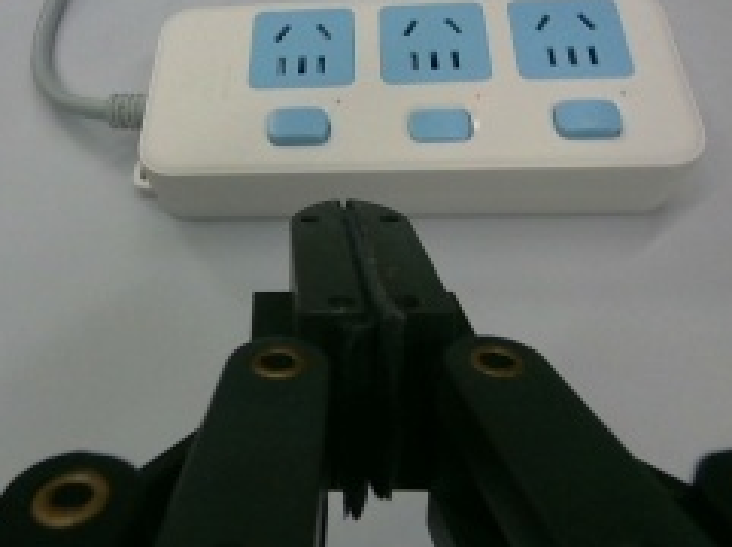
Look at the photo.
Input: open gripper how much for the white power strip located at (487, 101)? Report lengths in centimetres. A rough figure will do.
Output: Approximately 7 centimetres
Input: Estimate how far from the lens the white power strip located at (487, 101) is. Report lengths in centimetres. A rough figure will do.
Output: Approximately 20 centimetres
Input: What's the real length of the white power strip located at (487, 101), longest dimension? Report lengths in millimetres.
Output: Approximately 168 millimetres
